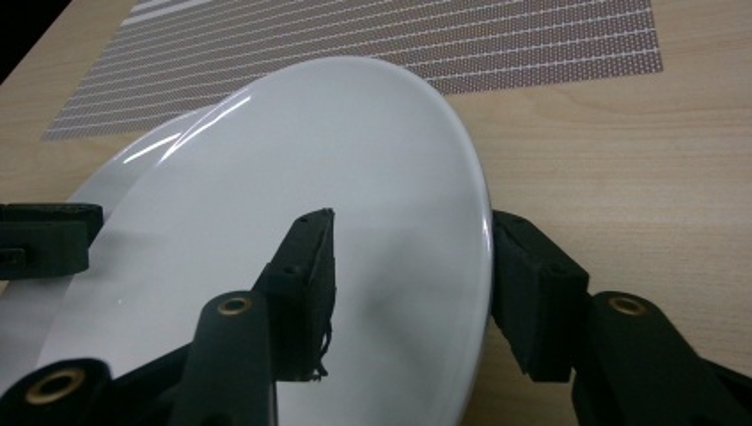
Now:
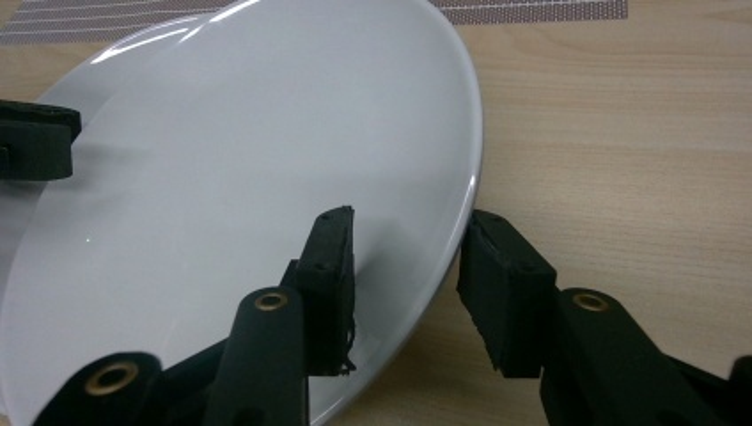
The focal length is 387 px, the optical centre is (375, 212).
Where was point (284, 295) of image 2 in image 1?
on the gripper
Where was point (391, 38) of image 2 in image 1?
[398, 125]
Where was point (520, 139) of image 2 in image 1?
[553, 219]
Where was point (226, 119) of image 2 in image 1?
[238, 214]
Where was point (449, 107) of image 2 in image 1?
[465, 205]
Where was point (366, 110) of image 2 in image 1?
[377, 205]
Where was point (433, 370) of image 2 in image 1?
out of view
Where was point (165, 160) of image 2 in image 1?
[181, 259]
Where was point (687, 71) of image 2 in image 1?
[746, 128]
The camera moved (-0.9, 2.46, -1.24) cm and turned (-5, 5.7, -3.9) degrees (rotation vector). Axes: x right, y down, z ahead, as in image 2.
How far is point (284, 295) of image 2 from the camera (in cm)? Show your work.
Match in image 1: it moves with the camera, so can't triangulate
Depth ≈ 6.9 cm
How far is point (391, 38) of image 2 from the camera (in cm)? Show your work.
Match in image 1: (398, 125)
Lens distortion: small
With the camera's turn undone = (398, 125) rotated by (5, -5.7, 3.9) degrees = (367, 89)
Shift in y = 89 − 38 = 51 px
Pixels from centre = 89 − 212 = -123 px
Depth = (focal length × move down − pixels from centre × move ahead) ÷ shift = (387 × 2.46 − (-123) × (-1.24)) ÷ 51 = (952.02 − 152.52) ÷ 51 = 799.5 ÷ 51 = 15.7 cm
